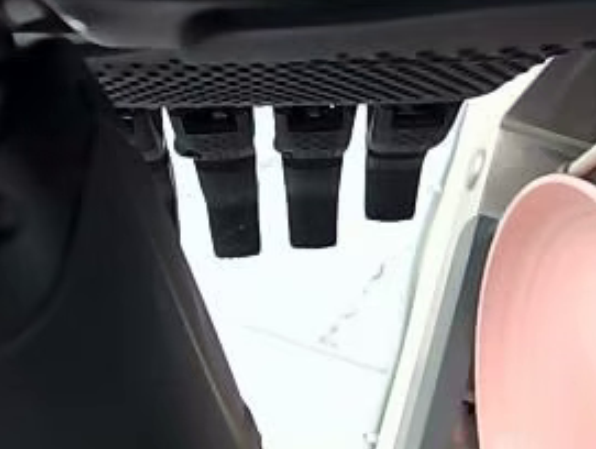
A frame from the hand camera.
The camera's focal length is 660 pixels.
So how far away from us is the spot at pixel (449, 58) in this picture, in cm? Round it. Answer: about 8cm
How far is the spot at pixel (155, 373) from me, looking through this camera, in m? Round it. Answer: about 0.06m
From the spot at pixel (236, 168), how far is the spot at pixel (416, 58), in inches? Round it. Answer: about 3in
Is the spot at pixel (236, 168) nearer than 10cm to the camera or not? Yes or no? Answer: no
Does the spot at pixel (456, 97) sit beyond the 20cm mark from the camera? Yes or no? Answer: no
